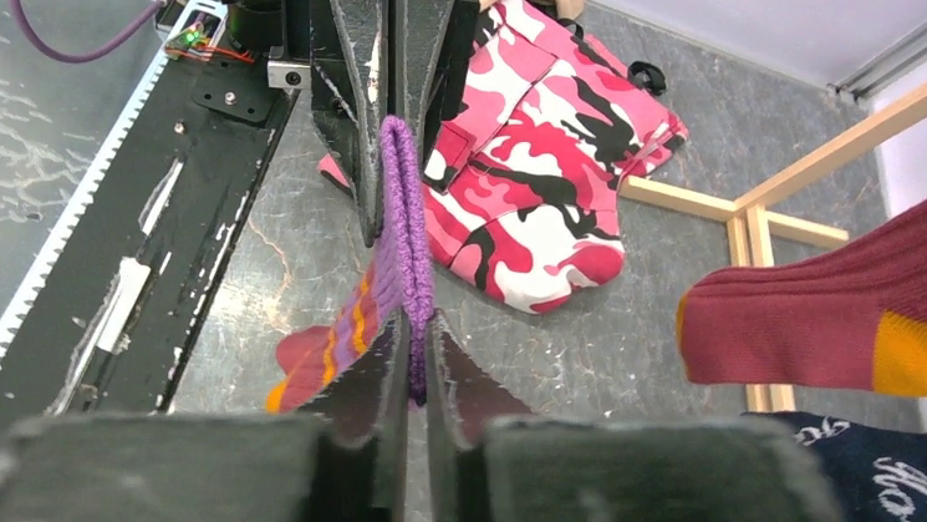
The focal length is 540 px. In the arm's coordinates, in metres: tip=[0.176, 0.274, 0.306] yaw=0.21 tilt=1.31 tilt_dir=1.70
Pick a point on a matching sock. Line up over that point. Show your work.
Matching sock: at (839, 319)
Going straight down, the gripper lands at: (418, 318)
Error right in the picture ≈ 0.220 m
Error up in the picture ≈ 0.030 m
Picture right, in the arm's axes = (cos(yaw), sin(yaw)) = (cos(0.21), sin(0.21)) = (0.978, 0.208)
Picture up, in the arm's axes = (-sin(yaw), cos(yaw)) = (-0.208, 0.978)
Move = error right × picture right + error up × picture up = 0.220 × (0.978, 0.208) + 0.030 × (-0.208, 0.978) = (0.209, 0.075) m
Target = tip + move = (0.176, 0.274) + (0.209, 0.075) = (0.385, 0.349) m
Distance to move = √(0.209² + 0.075²) = 0.222 m
Lined up before the move (within 0.02 m)? 0.222 ≥ 0.02, so no
